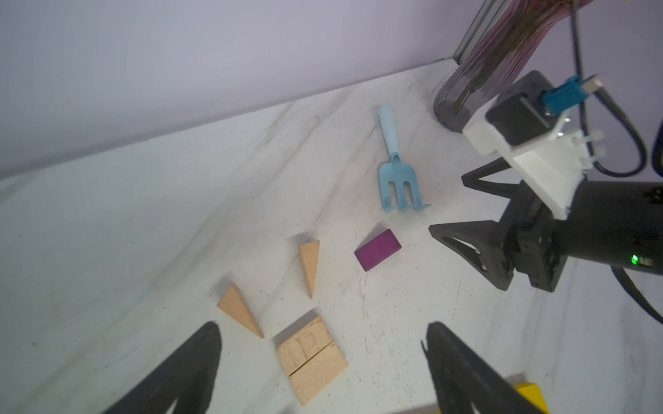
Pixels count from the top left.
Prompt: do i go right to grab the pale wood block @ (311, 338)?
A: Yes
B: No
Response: B

